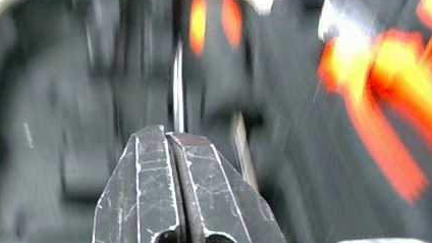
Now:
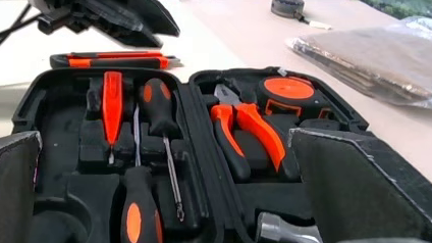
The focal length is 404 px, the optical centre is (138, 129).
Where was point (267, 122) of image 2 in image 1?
out of view
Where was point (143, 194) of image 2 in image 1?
out of view
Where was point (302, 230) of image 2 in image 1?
out of view
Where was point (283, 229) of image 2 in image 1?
out of view
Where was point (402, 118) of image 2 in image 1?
out of view
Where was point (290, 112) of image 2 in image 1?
out of view
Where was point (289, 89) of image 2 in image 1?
out of view
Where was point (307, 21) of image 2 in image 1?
out of view
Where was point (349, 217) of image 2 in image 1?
on the gripper
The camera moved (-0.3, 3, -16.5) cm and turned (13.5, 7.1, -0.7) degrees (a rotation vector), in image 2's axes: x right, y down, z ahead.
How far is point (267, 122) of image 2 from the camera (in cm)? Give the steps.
Match in image 1: out of view, so can't triangulate
Estimated depth ≈ 34.8 cm
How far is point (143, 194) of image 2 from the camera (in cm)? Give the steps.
Match in image 1: out of view, so can't triangulate
Estimated depth ≈ 26.3 cm
